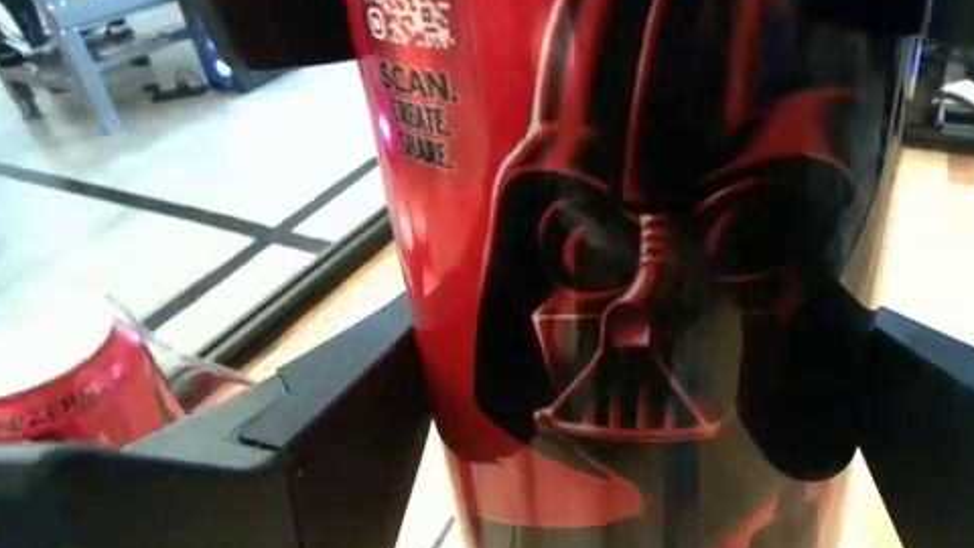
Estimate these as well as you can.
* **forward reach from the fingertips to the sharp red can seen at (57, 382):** 0.108 m.
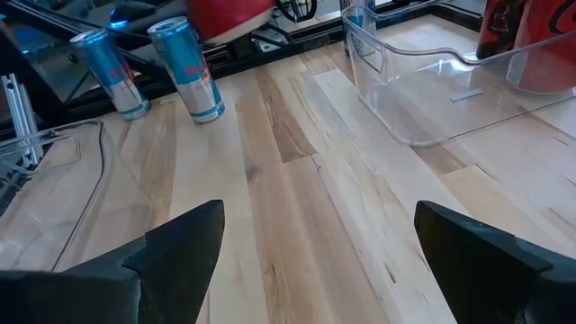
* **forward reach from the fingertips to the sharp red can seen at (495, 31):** 0.281 m.
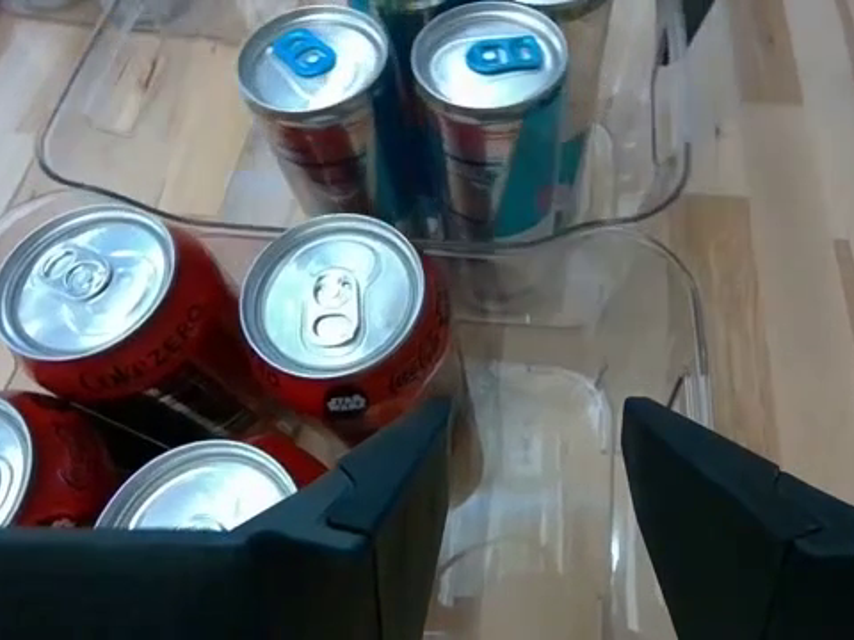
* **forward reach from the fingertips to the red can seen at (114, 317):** 0.060 m.
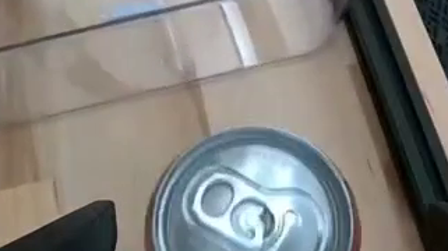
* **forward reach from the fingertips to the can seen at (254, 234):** 0.008 m.
